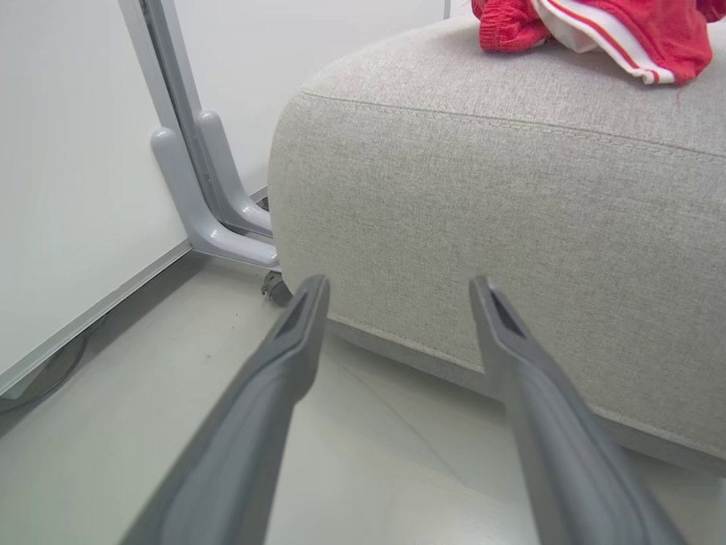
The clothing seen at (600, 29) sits 21.9 centimeters from the camera.
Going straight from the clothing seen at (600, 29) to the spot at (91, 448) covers 62.5 centimeters.
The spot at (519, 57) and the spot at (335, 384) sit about 40.8 centimeters from each other.
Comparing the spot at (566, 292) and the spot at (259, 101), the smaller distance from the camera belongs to the spot at (566, 292).
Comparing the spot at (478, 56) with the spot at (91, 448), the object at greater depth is the spot at (91, 448).
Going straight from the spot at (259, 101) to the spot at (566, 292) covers 61.1 centimeters.
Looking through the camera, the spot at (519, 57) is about 26.6 centimeters away.
